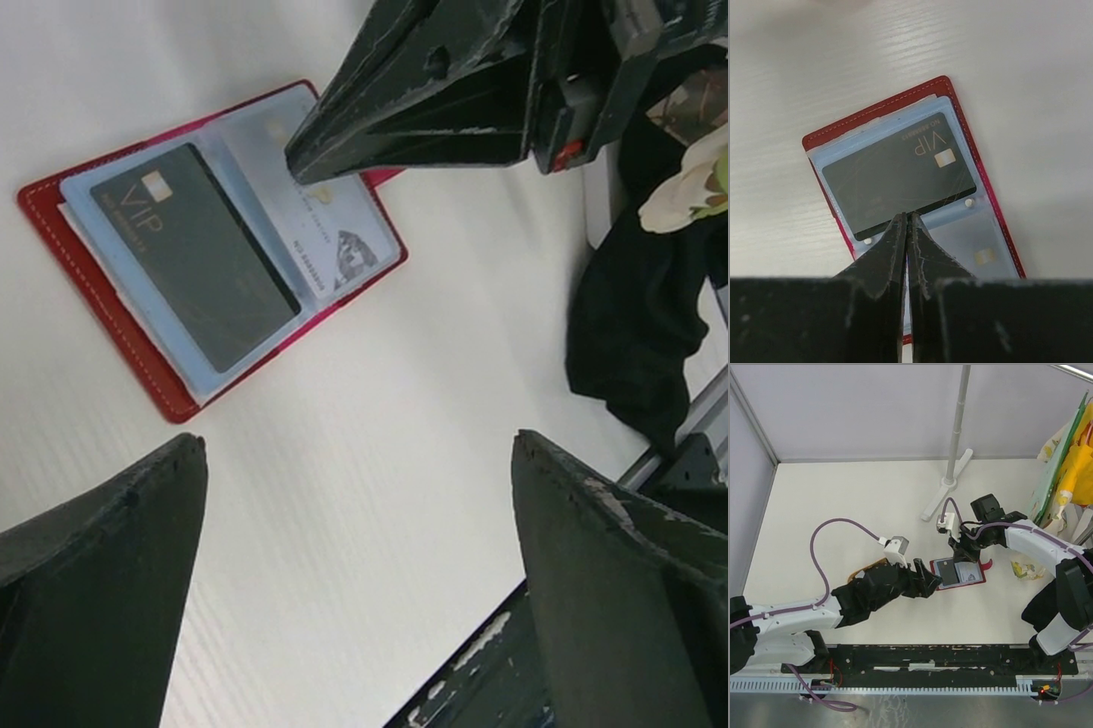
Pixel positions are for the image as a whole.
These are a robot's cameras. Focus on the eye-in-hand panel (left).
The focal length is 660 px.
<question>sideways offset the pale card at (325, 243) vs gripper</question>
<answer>left 1.5 cm</answer>
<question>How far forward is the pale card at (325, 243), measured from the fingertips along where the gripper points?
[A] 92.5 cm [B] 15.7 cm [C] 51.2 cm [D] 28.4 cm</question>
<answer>B</answer>
